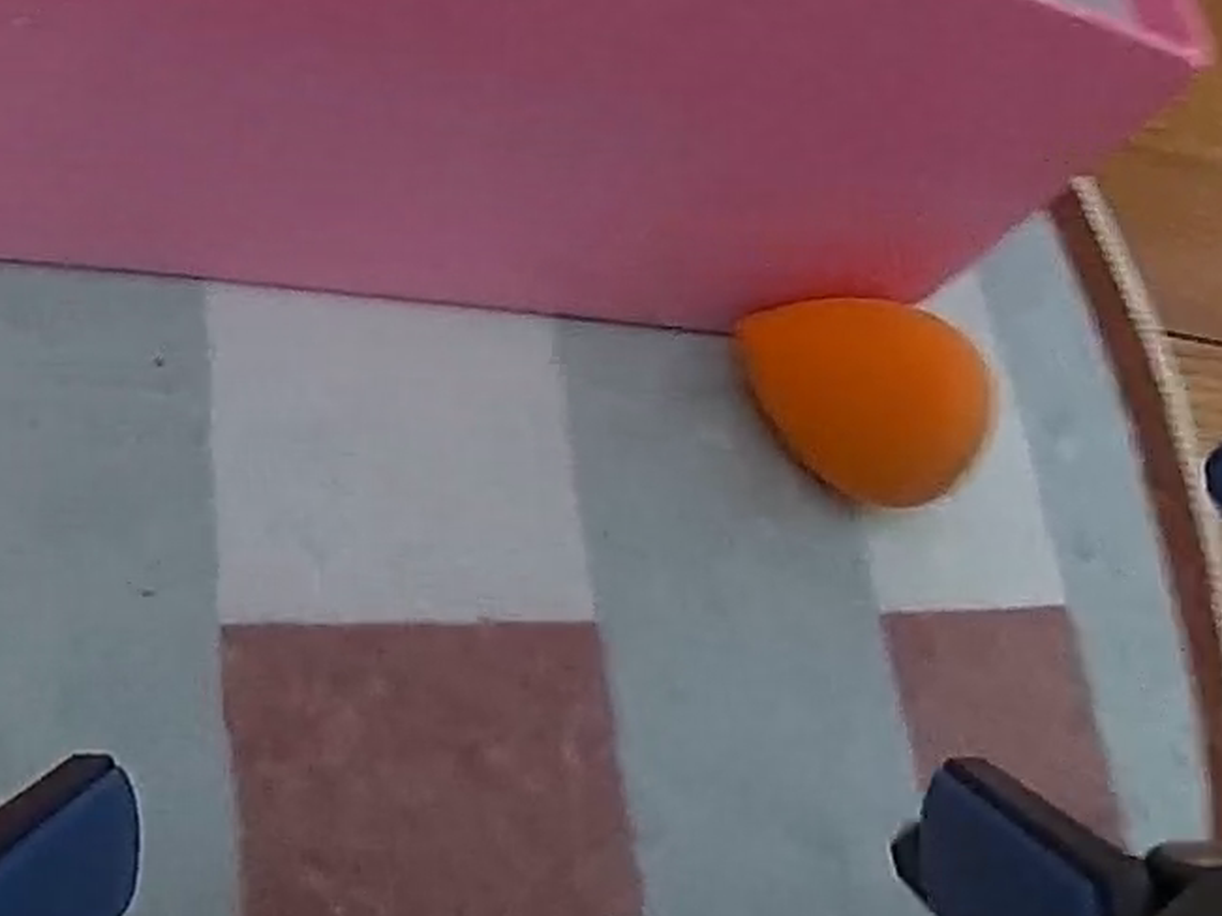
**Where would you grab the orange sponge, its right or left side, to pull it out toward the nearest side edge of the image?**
Right

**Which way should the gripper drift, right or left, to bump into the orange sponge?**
Right

